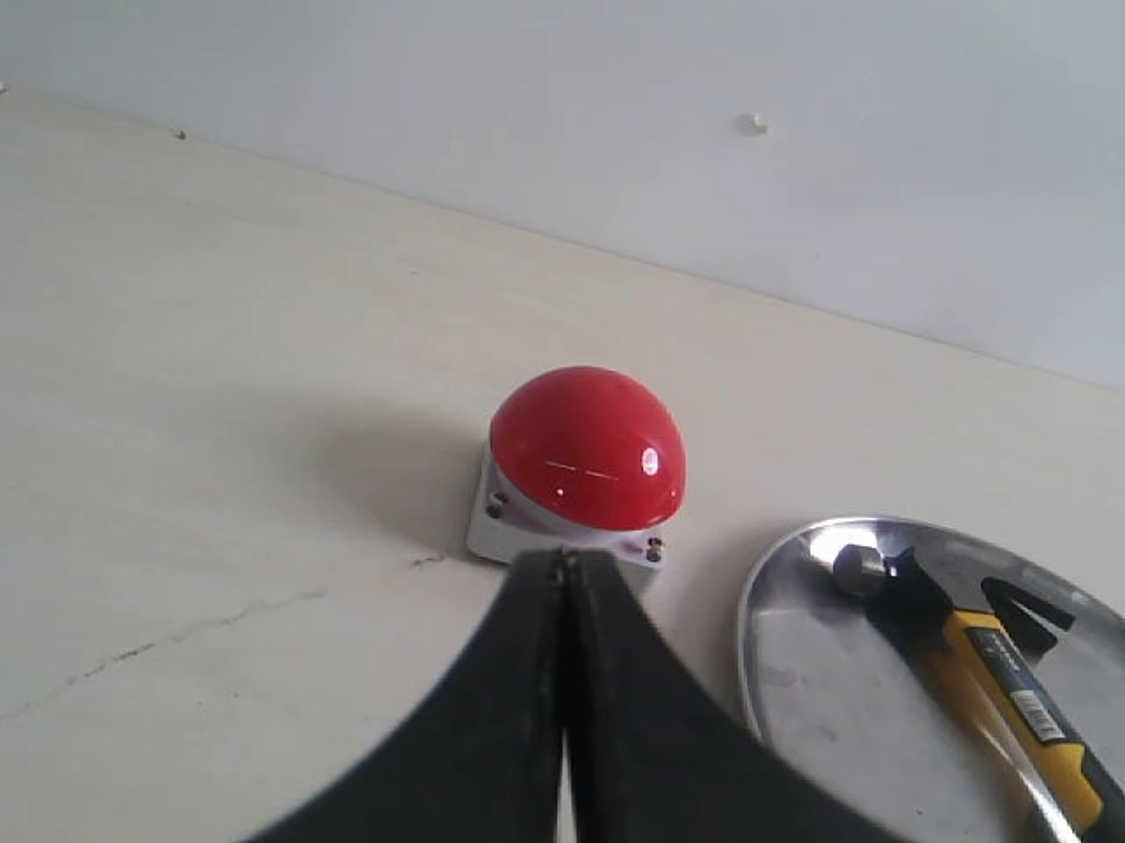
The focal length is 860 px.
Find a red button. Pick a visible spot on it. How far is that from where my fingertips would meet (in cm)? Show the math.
Where the fingertips would meet: pixel (569, 612), depth ≈ 12.0 cm
Red button: pixel (587, 450), depth ≈ 34.9 cm
Forward = object depth - fingertip depth = 34.9 - 12.0 = 22.9 cm
Right of the fingertips ≈ 1.1 cm
Down from the fingertips ≈ -0.4 cm
Total distance = √(forward² + right² + down²) = √(22.9² + 1.1² + (-0.4)²) = 22.9 cm
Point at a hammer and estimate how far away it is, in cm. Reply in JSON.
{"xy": [985, 664], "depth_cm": 37.0}
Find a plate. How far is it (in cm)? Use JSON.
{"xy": [827, 678], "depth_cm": 37.3}
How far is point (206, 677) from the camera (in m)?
0.30
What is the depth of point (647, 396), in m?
0.38
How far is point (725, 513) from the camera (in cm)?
45.4
